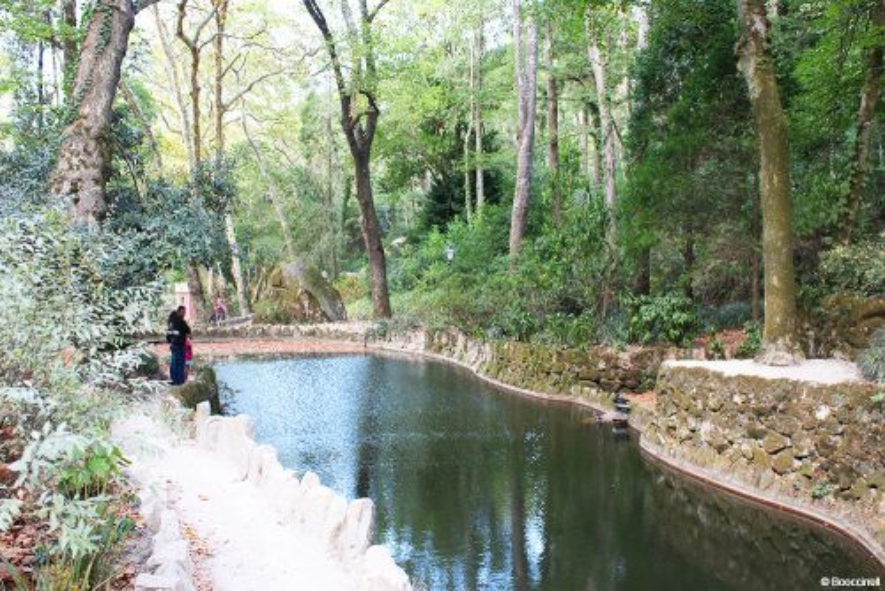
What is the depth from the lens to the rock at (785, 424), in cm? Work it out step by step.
Opposite edges: (771, 425), (800, 425)
Physical size across the line of sight ≈ 30.2 cm
Size in pixels = 800 - 771 = 29 px
Focal length ≈ 720 px
Depth = focal length · physical size / size in pixels = 720 · 30.2 / 29 = 749.8 cm
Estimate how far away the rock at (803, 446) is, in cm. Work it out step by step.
Opposite edges: (803, 435), (803, 458)
Physical size across the line of sight ≈ 22.4 cm
Size in pixels = 458 - 435 = 23 px
Depth = focal length · physical size / size in pixels = 720 · 22.4 / 23 = 701.2 cm
